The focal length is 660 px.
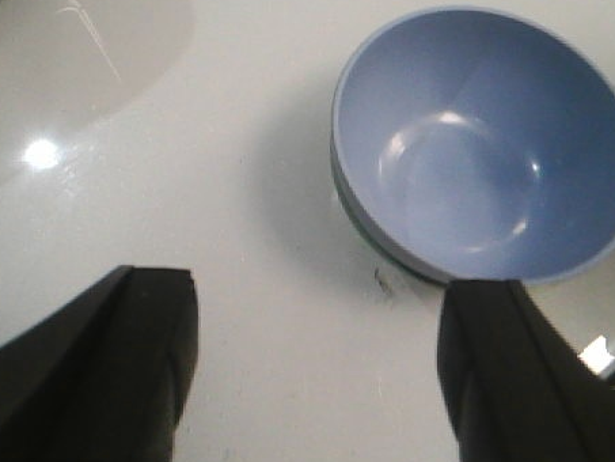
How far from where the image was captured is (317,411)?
32.4 cm

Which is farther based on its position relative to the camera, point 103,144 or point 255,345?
point 103,144

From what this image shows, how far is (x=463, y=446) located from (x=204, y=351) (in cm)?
24.5

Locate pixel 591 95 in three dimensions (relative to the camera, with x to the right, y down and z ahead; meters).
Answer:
(0.130, -0.062, 0.297)

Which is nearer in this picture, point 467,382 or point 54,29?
point 467,382

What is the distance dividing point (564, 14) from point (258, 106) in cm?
18.0

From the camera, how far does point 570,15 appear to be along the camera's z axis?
1.195 ft

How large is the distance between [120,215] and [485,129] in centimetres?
19.2

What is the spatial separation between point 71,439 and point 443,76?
279 mm

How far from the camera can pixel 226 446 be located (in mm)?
323

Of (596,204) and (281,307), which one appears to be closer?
(596,204)

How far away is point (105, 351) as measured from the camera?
95mm

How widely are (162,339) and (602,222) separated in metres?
0.235

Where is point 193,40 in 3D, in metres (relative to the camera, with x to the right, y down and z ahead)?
(-0.065, -0.108, 0.371)

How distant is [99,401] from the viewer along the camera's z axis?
8.5 centimetres

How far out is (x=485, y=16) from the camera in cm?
29.8

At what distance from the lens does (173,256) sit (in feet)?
1.126

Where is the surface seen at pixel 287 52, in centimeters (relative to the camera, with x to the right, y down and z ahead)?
(-1.2, -10.0, 36.7)

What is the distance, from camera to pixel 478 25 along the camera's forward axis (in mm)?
302

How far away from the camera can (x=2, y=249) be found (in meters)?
0.348

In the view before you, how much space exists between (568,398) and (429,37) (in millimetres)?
247

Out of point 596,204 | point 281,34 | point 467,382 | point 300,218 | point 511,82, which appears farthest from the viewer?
point 281,34

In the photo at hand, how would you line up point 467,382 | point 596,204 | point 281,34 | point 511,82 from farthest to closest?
point 281,34 > point 511,82 > point 596,204 > point 467,382
